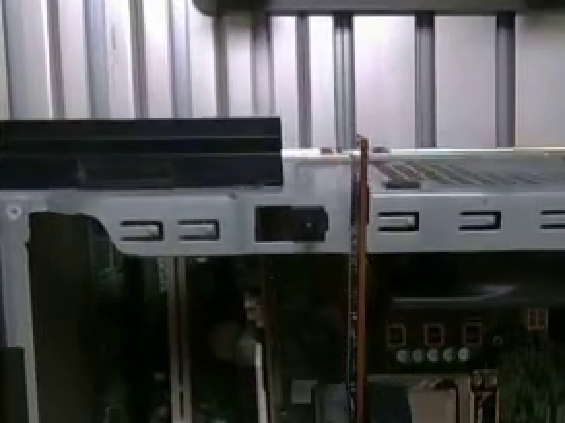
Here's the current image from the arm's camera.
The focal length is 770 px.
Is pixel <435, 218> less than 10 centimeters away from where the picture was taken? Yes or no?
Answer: no
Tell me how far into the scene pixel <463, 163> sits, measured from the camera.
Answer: Estimated at 0.294 meters.
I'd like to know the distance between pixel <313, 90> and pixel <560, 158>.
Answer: That's roughly 0.117 meters.
